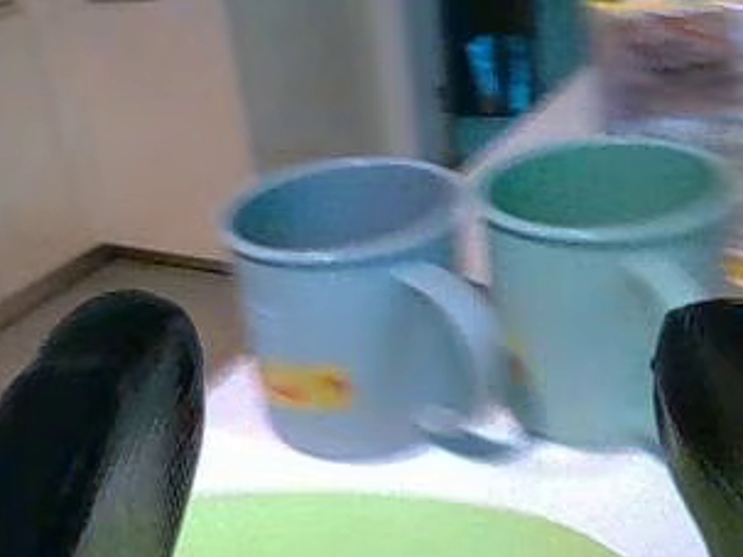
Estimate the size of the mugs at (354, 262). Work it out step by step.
Actual span ≈ 10.8 cm
Edges: (331, 159), (397, 451)
Apparent span = √((397 − 331)² + (451 − 159)²) = 299 px
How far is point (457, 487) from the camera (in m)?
0.314
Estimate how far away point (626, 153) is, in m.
0.346
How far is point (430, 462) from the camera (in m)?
0.325
